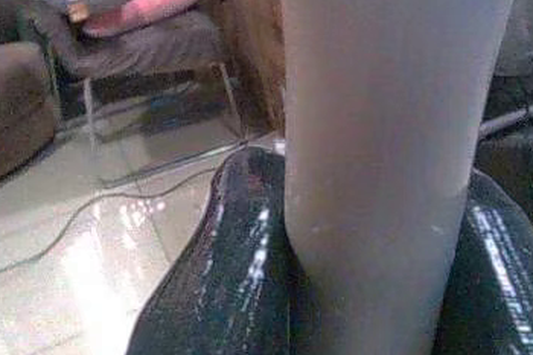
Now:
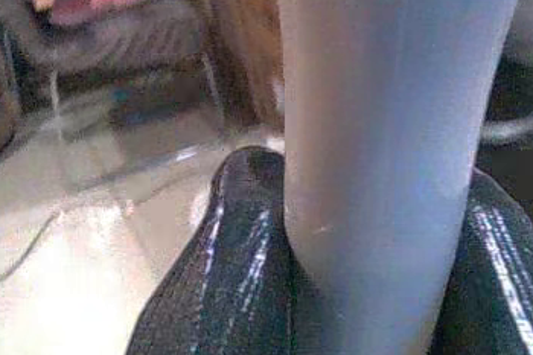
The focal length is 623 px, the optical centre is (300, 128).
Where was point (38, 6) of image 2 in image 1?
[73, 18]
